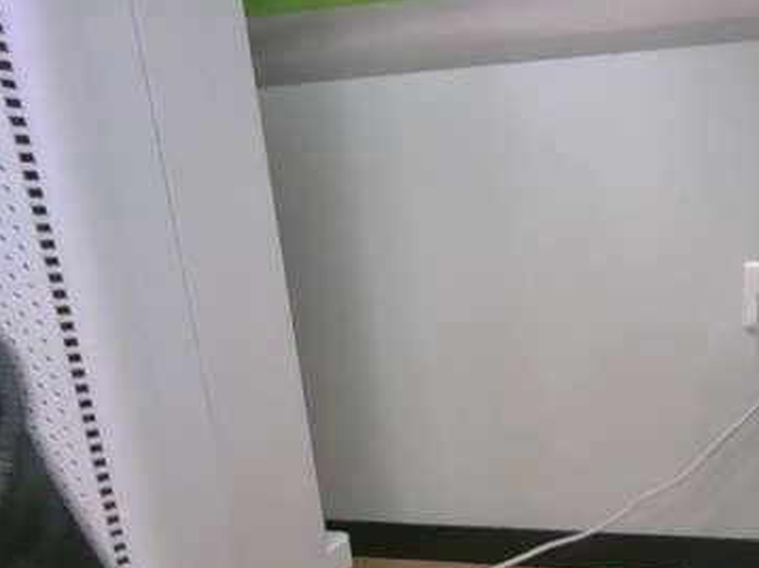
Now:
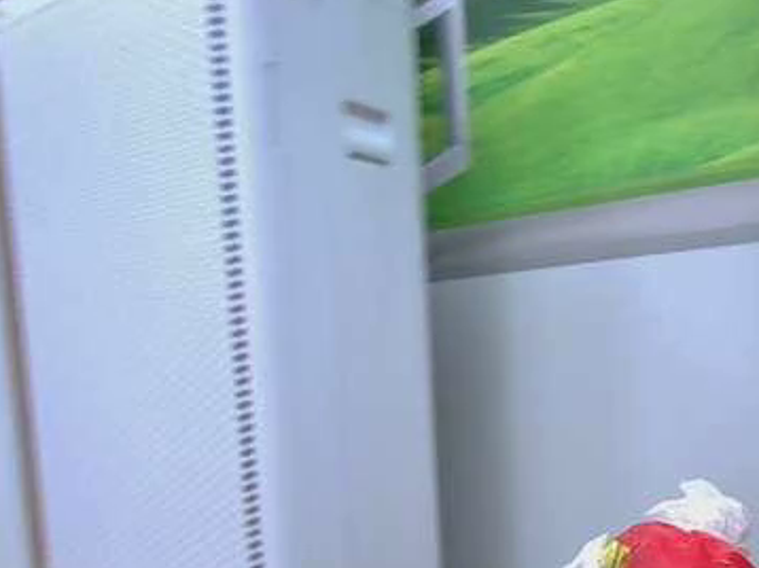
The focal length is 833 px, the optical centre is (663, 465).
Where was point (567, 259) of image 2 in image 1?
[426, 64]
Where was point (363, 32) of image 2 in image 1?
out of view
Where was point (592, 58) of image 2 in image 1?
out of view
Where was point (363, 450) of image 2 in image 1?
[217, 306]
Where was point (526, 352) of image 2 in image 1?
[379, 182]
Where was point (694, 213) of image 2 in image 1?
[592, 9]
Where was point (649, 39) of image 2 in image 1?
out of view
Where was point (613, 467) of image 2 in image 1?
[503, 315]
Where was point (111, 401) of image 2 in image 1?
out of view
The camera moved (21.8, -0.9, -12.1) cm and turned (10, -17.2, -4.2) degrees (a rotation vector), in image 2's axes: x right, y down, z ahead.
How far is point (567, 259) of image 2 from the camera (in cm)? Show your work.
In image 1: (426, 64)
Lens distortion: small
With the camera's turn undone = (426, 64) rotated by (-10, 17.2, 4.2) degrees = (711, 235)
Shift in x = 711 − 567 = 144 px
Pixels from centre = 711 − 663 = 48 px
Depth = (focal length × move right − pixels from centre × move ahead) / shift = (833 × 21.8 − 48 × (-12.1)) / 144 = (18159.4 − (-580.8)) / 144 = 18740.2 / 144 = 130.1 cm
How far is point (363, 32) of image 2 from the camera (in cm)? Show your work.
In image 1: out of view, so can't triangulate
Estimated depth ≈ 108.1 cm
